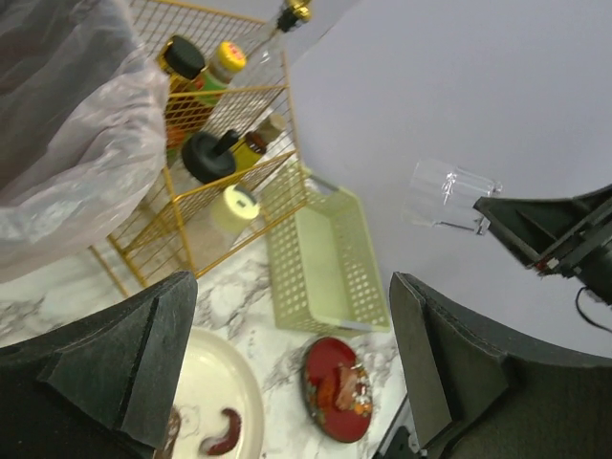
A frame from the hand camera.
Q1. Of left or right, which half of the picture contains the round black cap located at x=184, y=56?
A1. left

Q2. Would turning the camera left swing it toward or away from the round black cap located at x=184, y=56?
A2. toward

